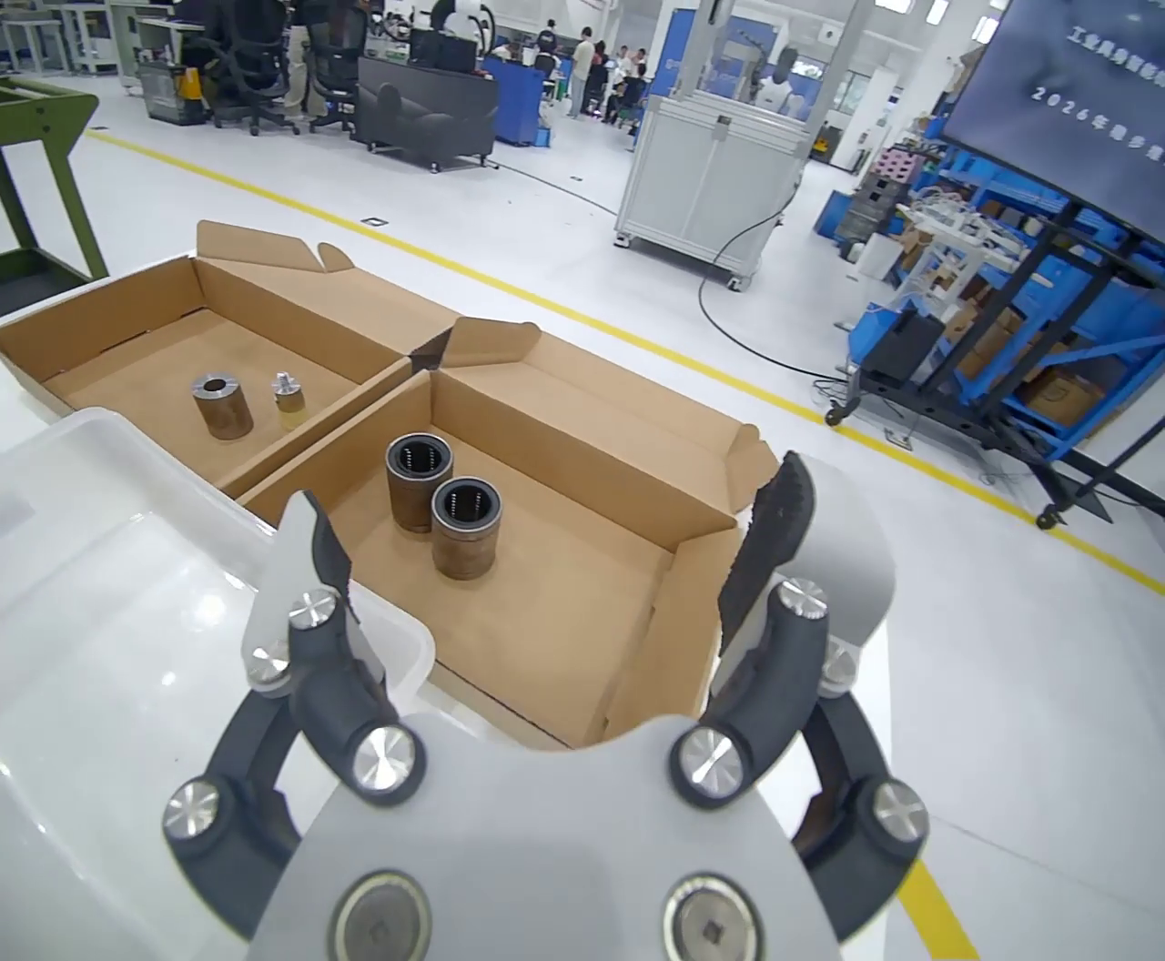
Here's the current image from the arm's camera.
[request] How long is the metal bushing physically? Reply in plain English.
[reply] Around 6.2 cm long.
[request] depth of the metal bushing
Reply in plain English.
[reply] 38.3 cm from the camera.
